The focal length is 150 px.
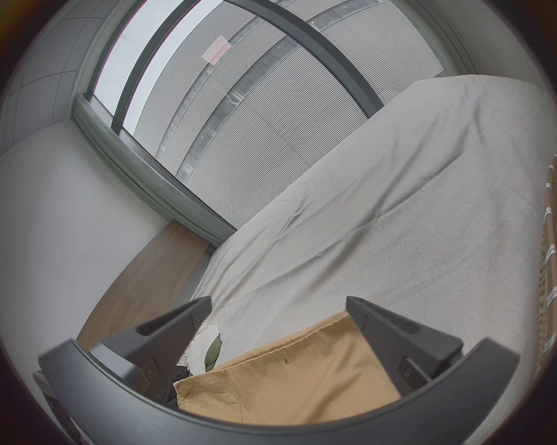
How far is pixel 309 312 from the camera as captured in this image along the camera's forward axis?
0.226 m

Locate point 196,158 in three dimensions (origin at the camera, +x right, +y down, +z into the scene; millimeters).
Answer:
(-624, -490, 1015)

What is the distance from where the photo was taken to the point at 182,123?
0.877 metres

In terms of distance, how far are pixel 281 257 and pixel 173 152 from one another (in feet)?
4.022

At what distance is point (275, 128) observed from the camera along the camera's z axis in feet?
2.847

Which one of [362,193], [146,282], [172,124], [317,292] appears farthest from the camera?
[172,124]

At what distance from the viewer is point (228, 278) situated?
59.9 cm

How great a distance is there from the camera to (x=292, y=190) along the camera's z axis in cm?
76.8

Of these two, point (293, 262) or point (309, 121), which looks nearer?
point (293, 262)

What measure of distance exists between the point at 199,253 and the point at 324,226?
1.145 meters

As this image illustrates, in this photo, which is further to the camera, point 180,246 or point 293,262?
point 180,246

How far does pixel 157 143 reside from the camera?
3.154 feet

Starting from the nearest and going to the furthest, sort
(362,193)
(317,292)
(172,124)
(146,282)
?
(317,292) < (362,193) < (146,282) < (172,124)

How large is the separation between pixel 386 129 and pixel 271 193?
0.815 m

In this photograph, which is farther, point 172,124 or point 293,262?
point 172,124

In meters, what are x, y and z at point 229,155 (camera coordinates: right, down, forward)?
(-0.342, -0.479, 0.983)

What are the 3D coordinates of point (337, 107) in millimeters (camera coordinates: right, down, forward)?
(374, -721, 763)

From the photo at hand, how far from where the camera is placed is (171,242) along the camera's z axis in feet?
3.414

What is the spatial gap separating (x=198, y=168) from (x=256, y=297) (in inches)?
42.52

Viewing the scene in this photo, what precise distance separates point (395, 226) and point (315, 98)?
95.1cm

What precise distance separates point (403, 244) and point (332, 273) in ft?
0.405

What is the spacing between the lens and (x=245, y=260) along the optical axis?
0.599m

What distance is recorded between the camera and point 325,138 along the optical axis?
2.837 ft
